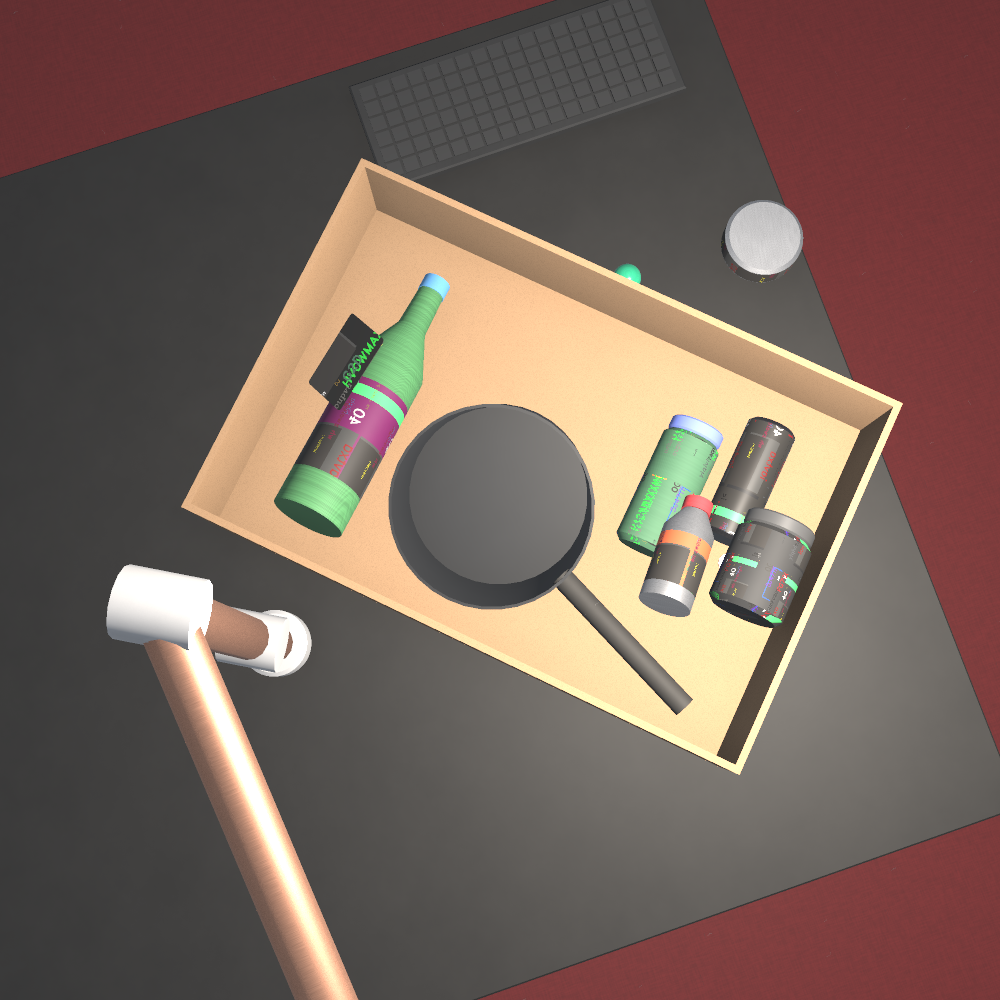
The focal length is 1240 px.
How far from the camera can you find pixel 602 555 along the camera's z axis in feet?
4.357

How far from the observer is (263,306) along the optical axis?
1374 mm

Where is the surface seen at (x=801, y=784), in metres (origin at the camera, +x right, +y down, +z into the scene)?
(0.315, 0.297, 1.295)

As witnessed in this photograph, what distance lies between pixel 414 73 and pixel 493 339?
317 millimetres

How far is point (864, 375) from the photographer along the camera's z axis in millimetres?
2180

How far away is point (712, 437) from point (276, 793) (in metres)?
0.588

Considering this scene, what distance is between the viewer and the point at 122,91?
7.438ft

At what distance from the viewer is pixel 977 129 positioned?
2245 millimetres

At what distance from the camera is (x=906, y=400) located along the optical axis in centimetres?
217.3

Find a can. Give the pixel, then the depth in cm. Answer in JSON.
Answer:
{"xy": [761, 241], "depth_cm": 134.4}

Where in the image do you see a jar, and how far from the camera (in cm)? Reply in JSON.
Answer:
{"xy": [763, 567], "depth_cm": 120.8}

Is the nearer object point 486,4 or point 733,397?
point 733,397

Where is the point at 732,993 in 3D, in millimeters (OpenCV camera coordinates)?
(381, 808, 2031)

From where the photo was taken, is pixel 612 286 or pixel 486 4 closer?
pixel 612 286

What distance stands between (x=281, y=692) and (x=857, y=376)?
4.239ft

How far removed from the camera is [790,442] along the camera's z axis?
4.270ft

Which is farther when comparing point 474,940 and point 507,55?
point 507,55

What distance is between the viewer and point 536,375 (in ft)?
4.453

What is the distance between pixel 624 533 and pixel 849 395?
0.267 metres
